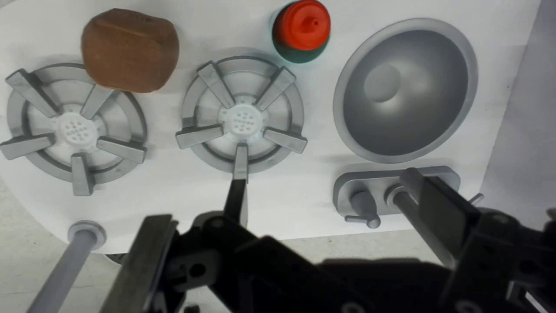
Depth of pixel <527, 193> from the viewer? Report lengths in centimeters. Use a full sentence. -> Pixel <527, 193> has a depth from the camera of 35.0cm.
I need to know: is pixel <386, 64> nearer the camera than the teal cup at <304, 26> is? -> No
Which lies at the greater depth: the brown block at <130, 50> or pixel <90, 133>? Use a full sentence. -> Of the brown block at <130, 50> and pixel <90, 133>, the one sitting further away is pixel <90, 133>.
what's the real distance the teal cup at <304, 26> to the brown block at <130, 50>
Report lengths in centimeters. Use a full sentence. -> The 3D distance between the teal cup at <304, 26> and the brown block at <130, 50> comes to 14.4cm.
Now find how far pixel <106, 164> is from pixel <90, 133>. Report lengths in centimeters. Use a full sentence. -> The actual distance between pixel <90, 133> and pixel <106, 164> is close to 4.2cm.
